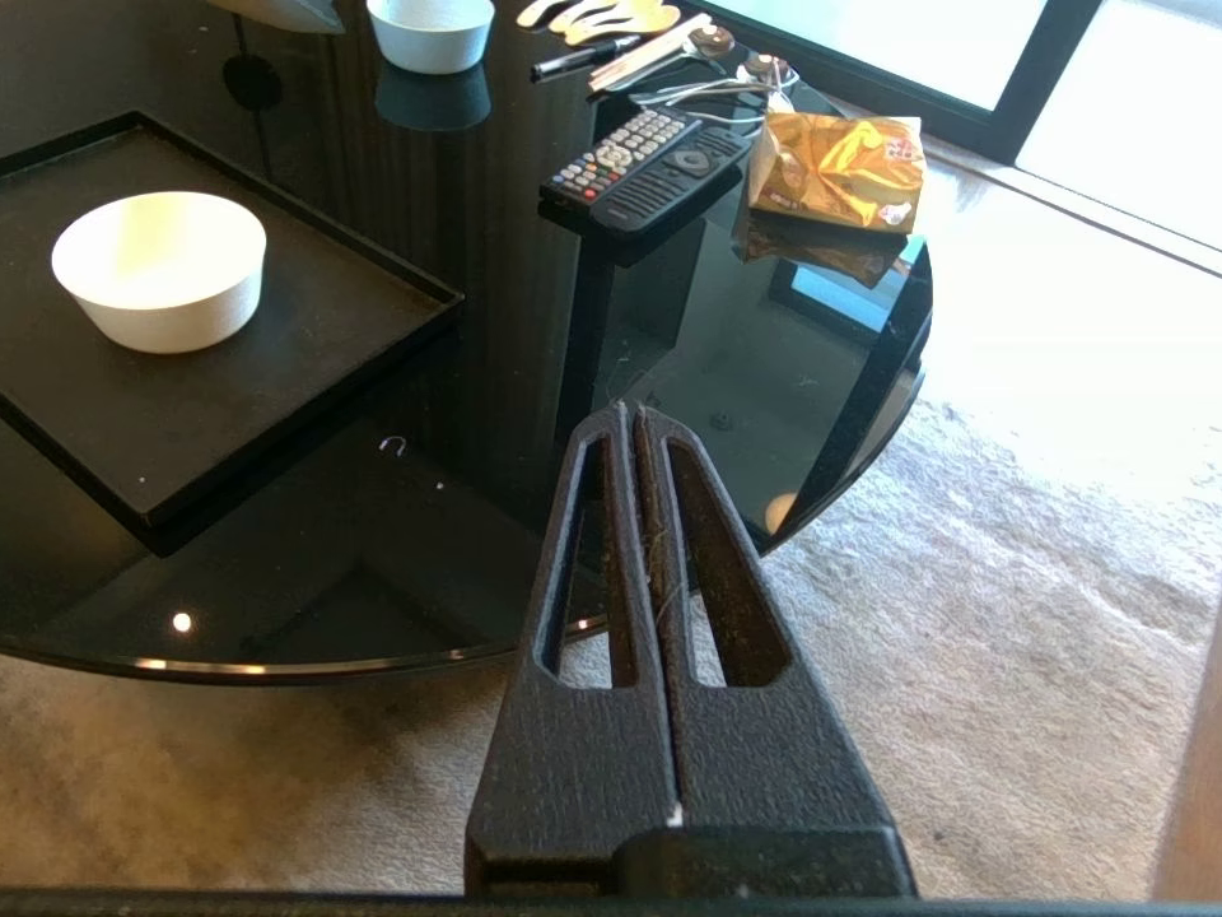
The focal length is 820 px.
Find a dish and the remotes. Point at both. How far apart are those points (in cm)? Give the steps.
Dish: at (161, 268), depth ≈ 55.4 cm
Remotes: at (649, 164), depth ≈ 69.4 cm
Difference across the image ≈ 36.6 cm
Depth difference = 69.4 - 55.4 = 14.0 cm
Distance = √(difference across the image² + depth difference²) = √(36.6² + 14.0²) = 39.2 cm
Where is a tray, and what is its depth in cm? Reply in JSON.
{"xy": [68, 408], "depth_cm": 47.6}
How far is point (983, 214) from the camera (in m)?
1.633
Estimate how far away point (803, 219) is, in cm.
69.2
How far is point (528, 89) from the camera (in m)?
0.799
